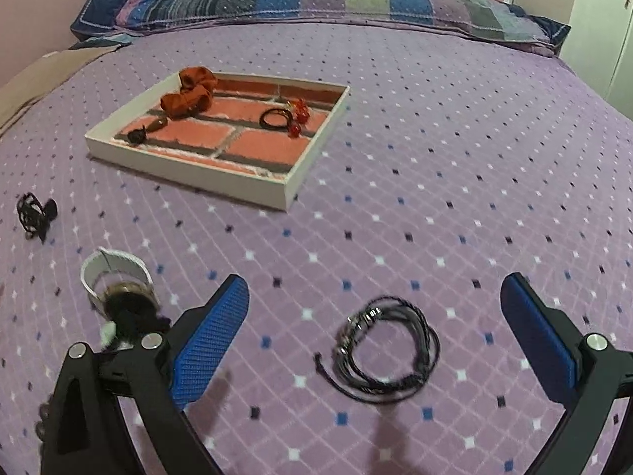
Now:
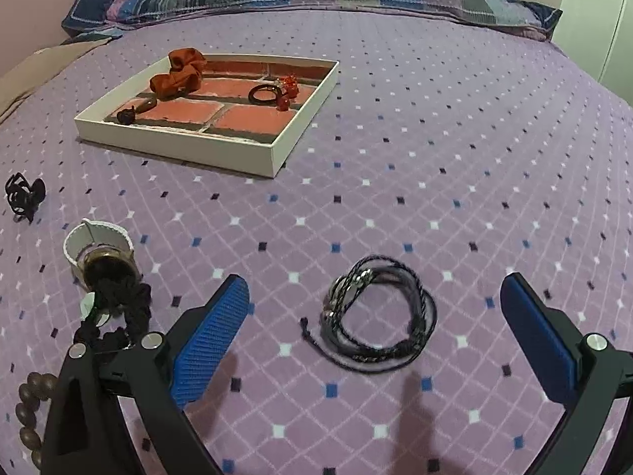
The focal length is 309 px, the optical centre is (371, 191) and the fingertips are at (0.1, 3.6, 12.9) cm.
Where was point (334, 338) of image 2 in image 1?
[345, 372]
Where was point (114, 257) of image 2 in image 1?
[135, 292]
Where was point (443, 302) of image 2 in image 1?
[445, 339]
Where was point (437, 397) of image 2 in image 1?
[437, 424]
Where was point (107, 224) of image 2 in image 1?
[124, 254]
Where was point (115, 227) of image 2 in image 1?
[131, 258]
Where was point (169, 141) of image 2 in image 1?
[182, 168]
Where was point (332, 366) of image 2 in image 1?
[343, 397]
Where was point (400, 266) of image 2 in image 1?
[407, 305]
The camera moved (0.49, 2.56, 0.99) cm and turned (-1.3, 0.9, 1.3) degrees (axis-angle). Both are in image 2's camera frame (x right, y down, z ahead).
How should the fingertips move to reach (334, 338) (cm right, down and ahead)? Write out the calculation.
Match in image 1: (345, 372)
Lens distortion: too large to triangulate
Depth ≈ 15.9 cm
Right of the camera ≈ -2.1 cm
Down from the camera ≈ 8.3 cm
From the fingertips = (right, down, depth) − fingertips = (-2.1, 8.3, 15.9) − (0.1, 3.6, 12.9) = (-2.2, 4.7, 3.0) cm
Would the fingertips close on that exact spot? no
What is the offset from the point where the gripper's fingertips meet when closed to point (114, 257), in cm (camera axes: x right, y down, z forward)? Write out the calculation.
Match in image 1: (135, 292)
Lens distortion: too large to triangulate
Depth ≈ 14.6 cm
Right of the camera ≈ -16.8 cm
Down from the camera ≈ 4.3 cm
From the fingertips = (right, down, depth) − fingertips = (-16.8, 4.3, 14.6) − (0.1, 3.6, 12.9) = (-16.9, 0.7, 1.7) cm
Would the fingertips close on that exact spot? no
